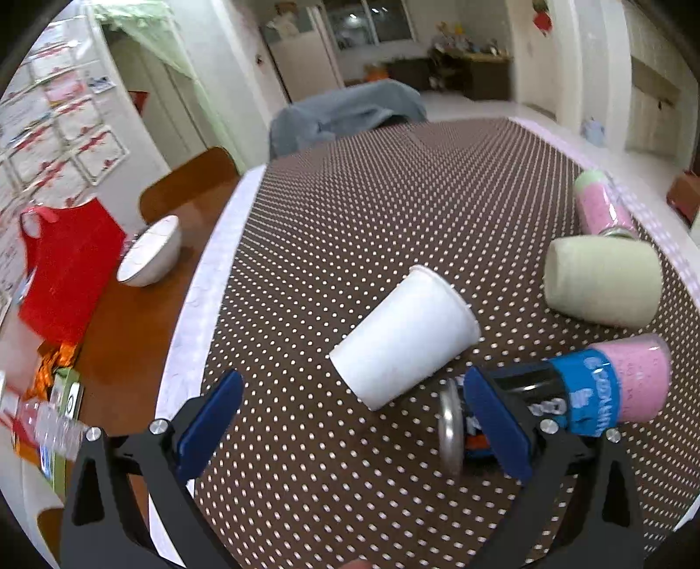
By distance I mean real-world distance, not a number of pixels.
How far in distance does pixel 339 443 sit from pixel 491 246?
246 mm

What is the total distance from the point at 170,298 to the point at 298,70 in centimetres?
357.4

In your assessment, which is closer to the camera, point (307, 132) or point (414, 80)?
point (307, 132)

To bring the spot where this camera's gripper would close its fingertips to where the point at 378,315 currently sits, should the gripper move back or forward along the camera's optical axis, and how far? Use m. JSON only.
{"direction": "forward", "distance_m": 0.050}

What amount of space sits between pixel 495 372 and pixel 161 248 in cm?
50.2

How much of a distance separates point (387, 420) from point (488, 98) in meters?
4.03

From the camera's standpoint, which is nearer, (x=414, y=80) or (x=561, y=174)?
(x=561, y=174)

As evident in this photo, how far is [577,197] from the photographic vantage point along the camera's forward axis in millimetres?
245

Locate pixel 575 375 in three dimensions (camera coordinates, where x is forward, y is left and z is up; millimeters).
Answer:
(116, -133, -49)

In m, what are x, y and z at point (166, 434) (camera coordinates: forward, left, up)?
(0.060, 0.059, -0.044)

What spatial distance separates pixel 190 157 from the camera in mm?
1724

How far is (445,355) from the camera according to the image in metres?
0.17

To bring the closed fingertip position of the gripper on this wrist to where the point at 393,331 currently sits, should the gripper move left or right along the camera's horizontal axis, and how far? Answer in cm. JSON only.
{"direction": "right", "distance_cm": 2.4}

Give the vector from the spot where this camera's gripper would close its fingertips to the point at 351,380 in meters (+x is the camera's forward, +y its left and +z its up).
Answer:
(0.034, 0.002, -0.020)

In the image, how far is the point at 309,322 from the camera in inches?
10.47

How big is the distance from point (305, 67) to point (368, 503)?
12.641ft

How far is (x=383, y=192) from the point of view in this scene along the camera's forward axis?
14.71 inches

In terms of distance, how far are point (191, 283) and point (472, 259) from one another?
393 mm

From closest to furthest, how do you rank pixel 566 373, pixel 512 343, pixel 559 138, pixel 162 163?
1. pixel 566 373
2. pixel 512 343
3. pixel 559 138
4. pixel 162 163

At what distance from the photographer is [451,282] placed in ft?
0.82

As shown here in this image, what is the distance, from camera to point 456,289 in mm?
244

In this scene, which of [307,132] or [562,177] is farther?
[307,132]

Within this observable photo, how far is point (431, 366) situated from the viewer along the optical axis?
0.550ft

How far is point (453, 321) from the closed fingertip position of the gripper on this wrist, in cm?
6.8

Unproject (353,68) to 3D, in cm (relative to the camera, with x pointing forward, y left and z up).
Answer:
(325.2, 2.5, 367.9)

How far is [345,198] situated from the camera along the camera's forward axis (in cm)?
39.0

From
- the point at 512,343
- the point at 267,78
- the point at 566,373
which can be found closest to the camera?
the point at 566,373
